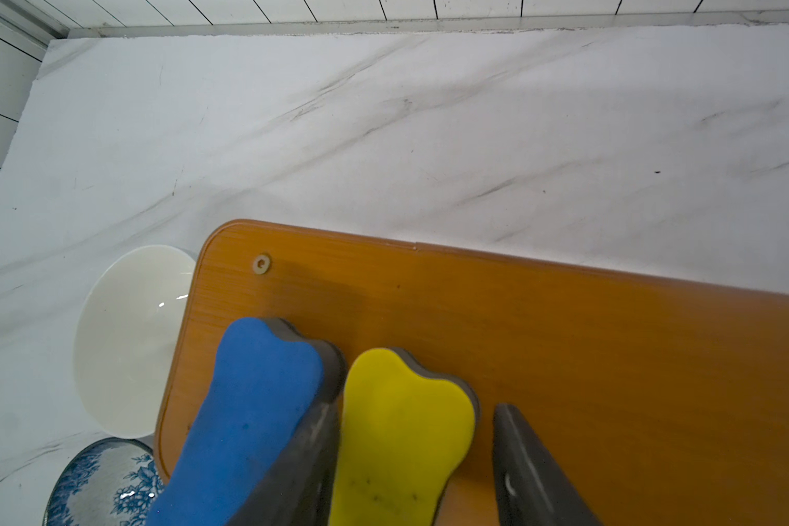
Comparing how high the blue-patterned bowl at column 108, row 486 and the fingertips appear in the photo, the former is lower.
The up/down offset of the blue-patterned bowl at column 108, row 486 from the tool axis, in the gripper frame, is 0.186m down.
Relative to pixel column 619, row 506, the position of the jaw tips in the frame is higher.
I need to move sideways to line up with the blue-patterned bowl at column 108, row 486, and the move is 0.227m to the left.
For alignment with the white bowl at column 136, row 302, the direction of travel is left.
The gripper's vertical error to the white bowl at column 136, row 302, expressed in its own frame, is 0.084m down.
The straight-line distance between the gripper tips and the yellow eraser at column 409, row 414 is 0.006m.
